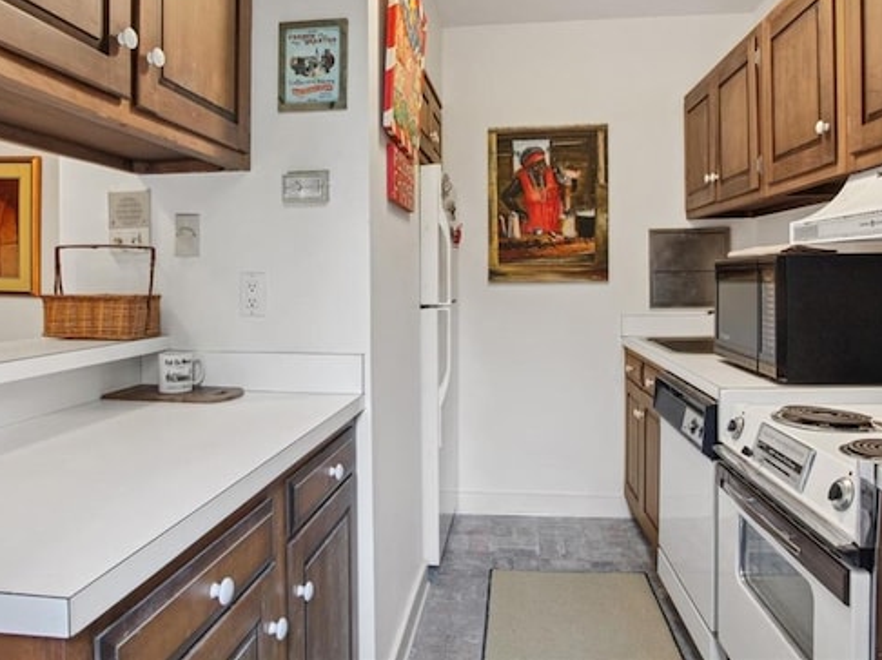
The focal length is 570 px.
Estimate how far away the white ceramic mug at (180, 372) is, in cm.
148.8
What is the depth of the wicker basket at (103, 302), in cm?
144.2
